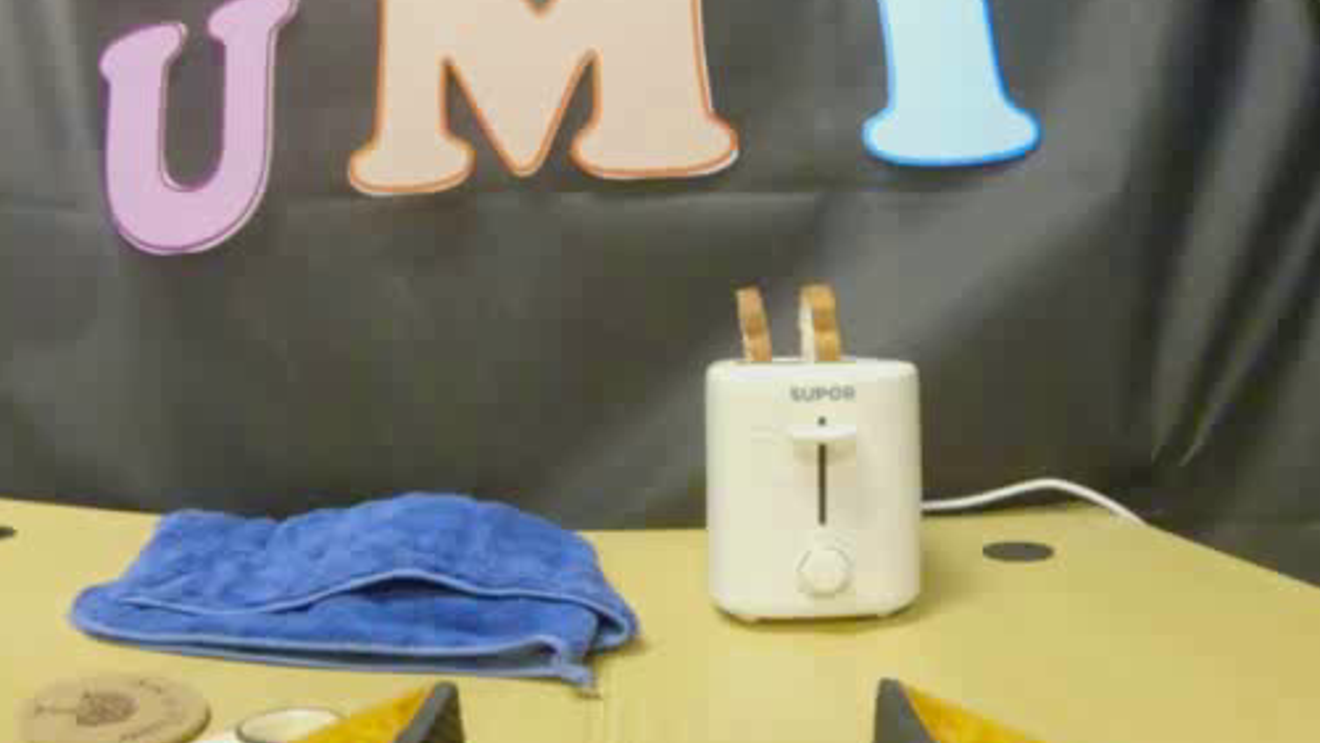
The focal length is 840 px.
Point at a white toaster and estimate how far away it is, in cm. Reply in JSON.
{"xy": [812, 486], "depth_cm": 47.2}
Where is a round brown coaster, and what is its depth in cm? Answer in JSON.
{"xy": [114, 715], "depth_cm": 29.2}
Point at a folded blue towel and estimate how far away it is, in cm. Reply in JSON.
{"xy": [359, 586], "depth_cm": 44.2}
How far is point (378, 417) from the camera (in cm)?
78.4
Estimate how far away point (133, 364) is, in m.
0.784
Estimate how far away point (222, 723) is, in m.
0.317
